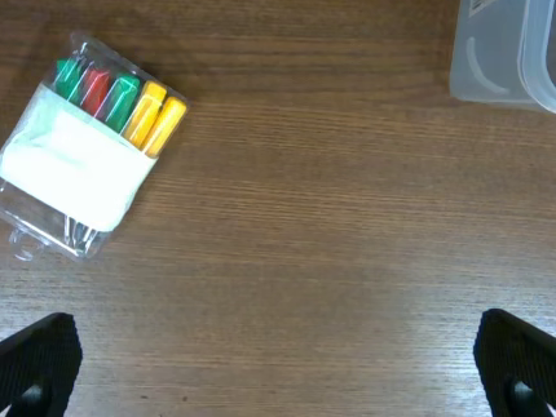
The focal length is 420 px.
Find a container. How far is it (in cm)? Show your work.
Position in the image: (102, 115)
Edge pixels: (16, 124), (134, 194)
Apparent size = √((134 - 16)² + (194 - 124)²) = 137 px
True size ≈ 6.9 cm
Distance = focal length · true size / apparent size = 420 · 6.9 / 137 = 21.2 cm
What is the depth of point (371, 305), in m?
0.26
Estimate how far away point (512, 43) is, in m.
0.17
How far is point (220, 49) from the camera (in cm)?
24.0
